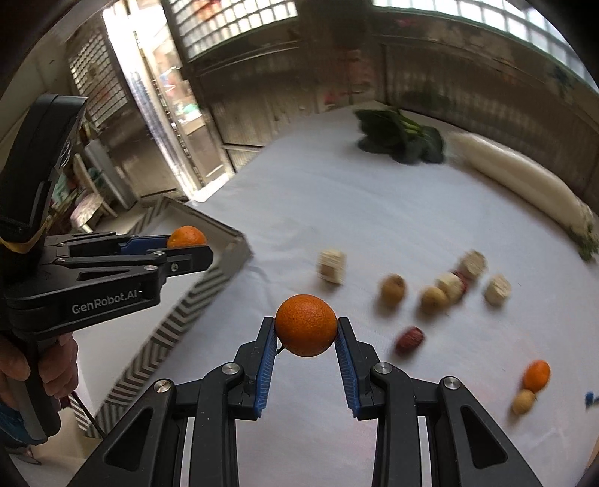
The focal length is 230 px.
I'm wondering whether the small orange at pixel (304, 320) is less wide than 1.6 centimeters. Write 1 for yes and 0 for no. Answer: 0
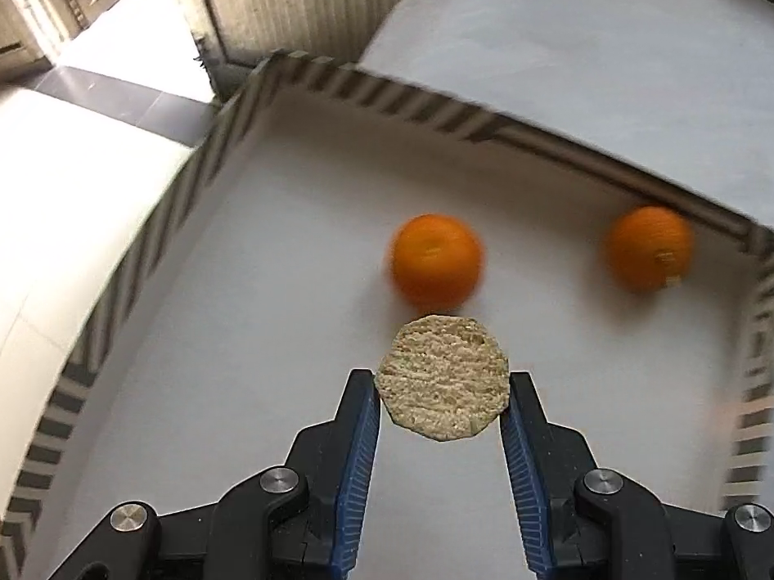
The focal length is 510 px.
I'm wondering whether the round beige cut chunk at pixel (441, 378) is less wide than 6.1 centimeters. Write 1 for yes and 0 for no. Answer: 1
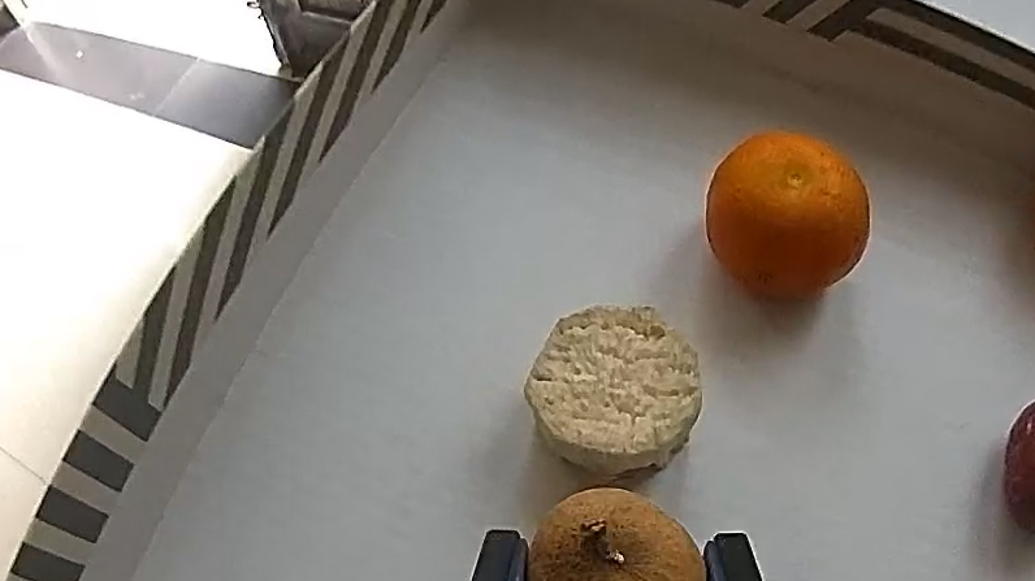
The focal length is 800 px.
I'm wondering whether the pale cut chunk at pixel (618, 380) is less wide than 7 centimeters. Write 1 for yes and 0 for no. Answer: 1
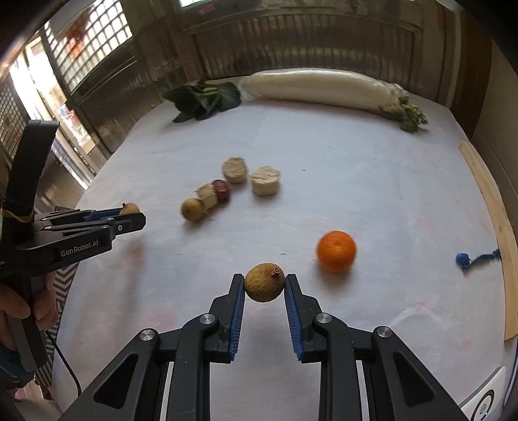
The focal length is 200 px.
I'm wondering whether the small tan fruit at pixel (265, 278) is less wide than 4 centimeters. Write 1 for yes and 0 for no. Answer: 1
